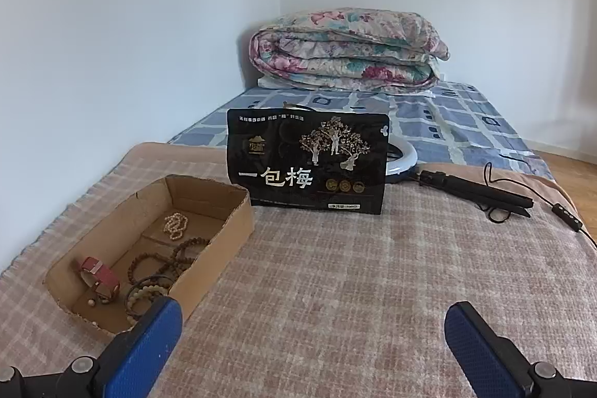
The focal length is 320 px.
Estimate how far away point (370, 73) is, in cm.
109.3
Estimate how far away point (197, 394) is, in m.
0.244
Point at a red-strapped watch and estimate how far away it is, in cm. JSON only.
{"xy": [96, 275], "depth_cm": 29.0}
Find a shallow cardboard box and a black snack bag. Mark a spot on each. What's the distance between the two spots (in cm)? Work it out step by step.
Shallow cardboard box: pixel (217, 209), depth ≈ 45.4 cm
Black snack bag: pixel (300, 158), depth ≈ 45.8 cm
Offset in the image plane ≈ 14.3 cm
Depth offset = 45.8 - 45.4 = 0.4 cm
Straight-line distance = √(offset in the image plane² + depth offset²) = √(14.3² + 0.4²) = 14.3 cm
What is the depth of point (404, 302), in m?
0.331
